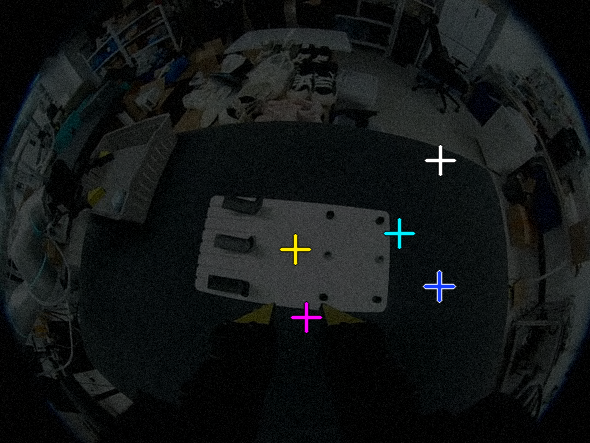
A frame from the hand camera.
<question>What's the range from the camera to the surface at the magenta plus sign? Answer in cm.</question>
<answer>26.6</answer>
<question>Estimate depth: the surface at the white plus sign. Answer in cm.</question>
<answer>33.6</answer>
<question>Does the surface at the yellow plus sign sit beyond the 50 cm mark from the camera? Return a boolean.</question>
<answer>False</answer>
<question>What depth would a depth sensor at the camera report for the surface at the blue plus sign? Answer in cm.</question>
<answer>26.8</answer>
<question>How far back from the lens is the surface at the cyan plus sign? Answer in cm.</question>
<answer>29.5</answer>
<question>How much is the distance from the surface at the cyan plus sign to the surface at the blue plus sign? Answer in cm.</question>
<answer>12.6</answer>
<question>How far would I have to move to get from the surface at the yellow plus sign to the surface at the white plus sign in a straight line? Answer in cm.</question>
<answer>38.2</answer>
